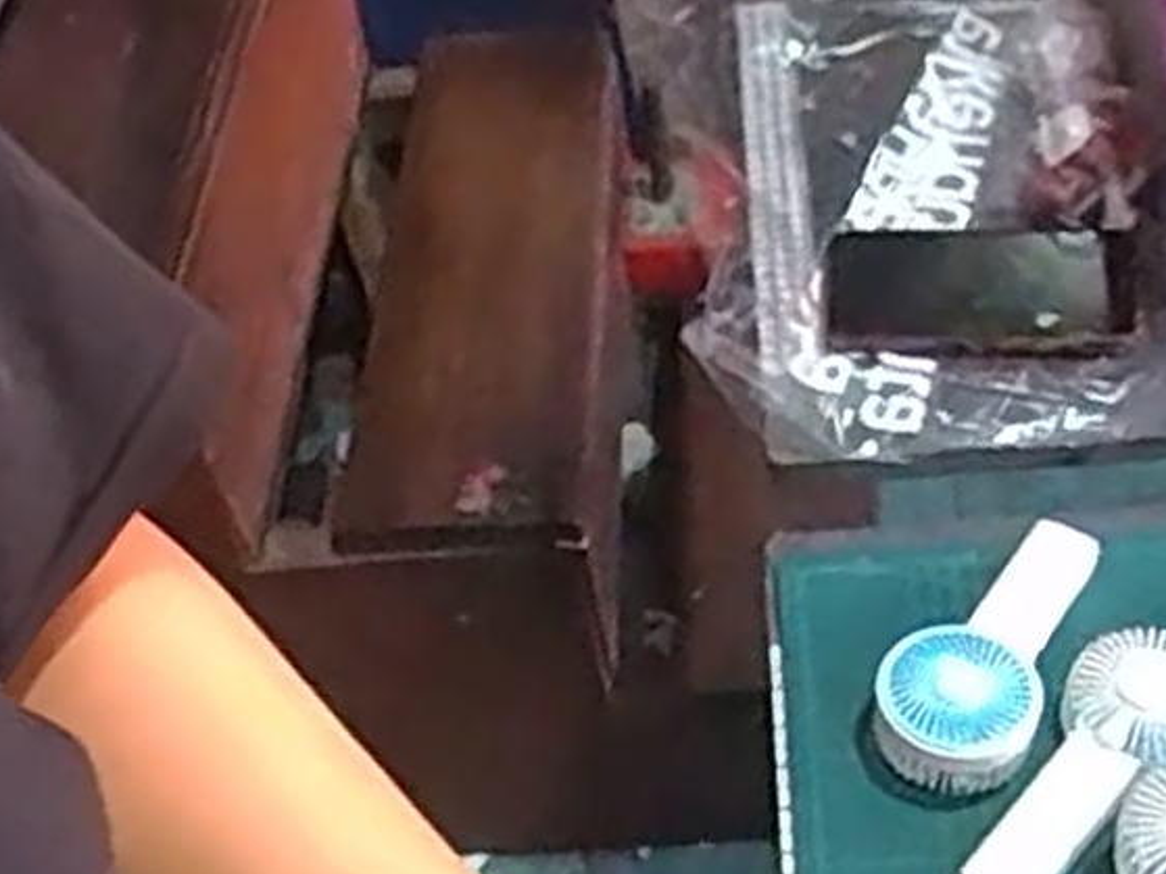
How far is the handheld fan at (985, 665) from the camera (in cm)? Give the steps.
Endpoints: (1040, 520), (941, 796)
True span ≈ 12.4 cm
Span in pixels = sqrt((1040 - 941)^2 + (796 - 520)^2) = 293 px
Focal length ≈ 1600 px
Distance = focal length * true span / span in pixels = 1600 * 12.4 / 293 = 67.7 cm
